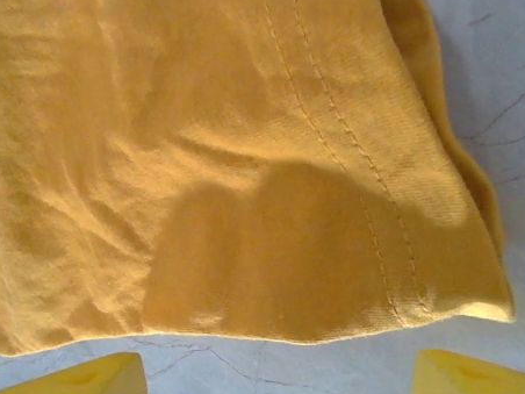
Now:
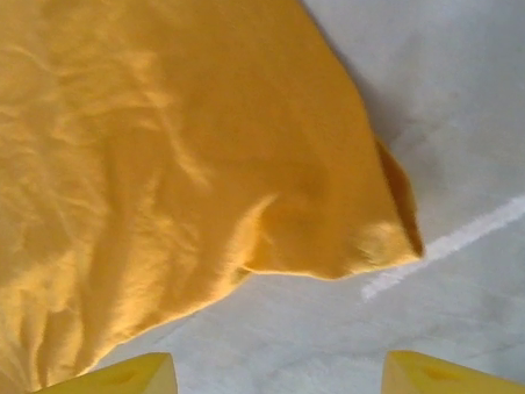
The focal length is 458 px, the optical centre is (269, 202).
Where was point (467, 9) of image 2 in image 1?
out of view
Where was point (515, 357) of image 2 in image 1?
out of view
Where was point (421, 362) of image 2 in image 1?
on the gripper
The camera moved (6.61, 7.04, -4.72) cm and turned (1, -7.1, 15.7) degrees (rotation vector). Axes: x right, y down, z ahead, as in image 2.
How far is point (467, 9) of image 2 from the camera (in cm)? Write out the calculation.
Same point in image 1: out of view, so can't triangulate
Depth by eye ≈ 11.5 cm
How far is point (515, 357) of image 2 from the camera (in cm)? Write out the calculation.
Same point in image 1: out of view, so can't triangulate
Depth by eye ≈ 15.5 cm
